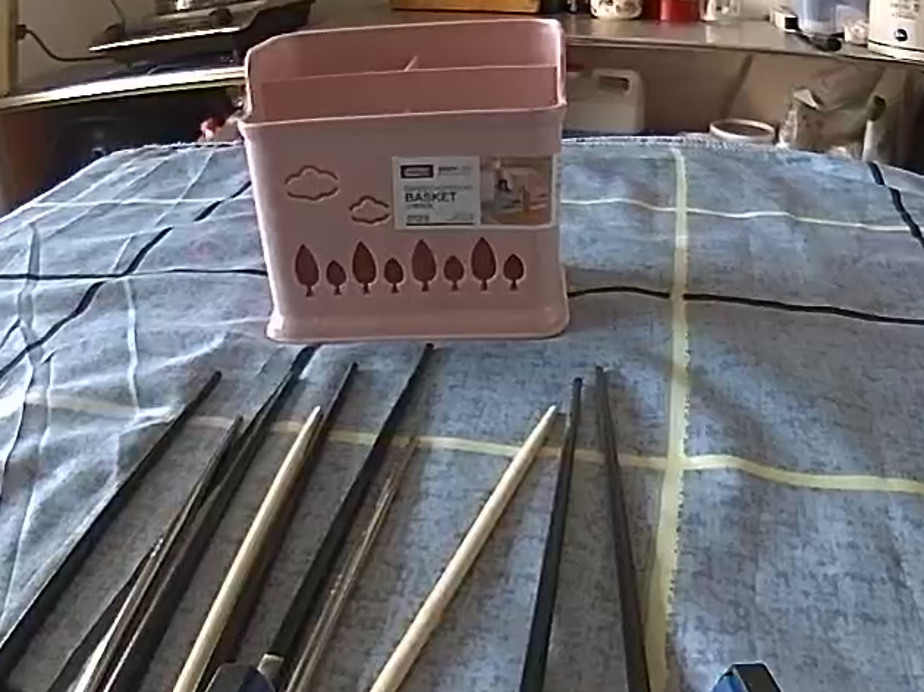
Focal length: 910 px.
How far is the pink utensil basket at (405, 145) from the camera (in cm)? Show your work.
True size: about 13.9 cm
Edges: (252, 183), (557, 177)
Size in pixels = sqrt((557 - 252)^2 + (183 - 177)^2) = 305 px
Distance = focal length * true size / size in pixels = 910 * 13.9 / 305 = 41.5 cm
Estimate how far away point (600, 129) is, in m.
1.631
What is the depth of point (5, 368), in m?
0.424
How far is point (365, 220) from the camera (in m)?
0.402
